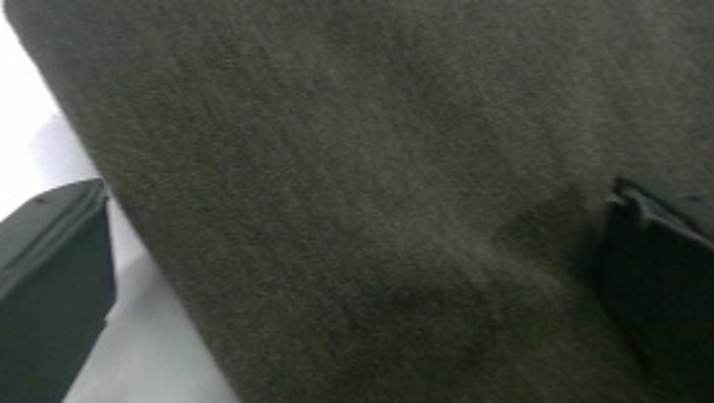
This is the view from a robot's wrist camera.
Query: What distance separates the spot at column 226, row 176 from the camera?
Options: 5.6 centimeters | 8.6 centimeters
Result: 8.6 centimeters
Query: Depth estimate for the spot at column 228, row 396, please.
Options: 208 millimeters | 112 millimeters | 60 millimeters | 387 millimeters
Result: 112 millimeters
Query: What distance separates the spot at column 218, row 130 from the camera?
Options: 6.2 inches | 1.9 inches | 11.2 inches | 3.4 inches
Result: 3.4 inches
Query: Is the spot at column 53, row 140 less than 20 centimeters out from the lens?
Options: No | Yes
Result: Yes
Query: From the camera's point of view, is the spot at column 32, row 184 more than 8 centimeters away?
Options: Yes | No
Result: Yes
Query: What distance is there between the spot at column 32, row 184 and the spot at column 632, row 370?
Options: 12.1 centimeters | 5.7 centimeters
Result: 12.1 centimeters
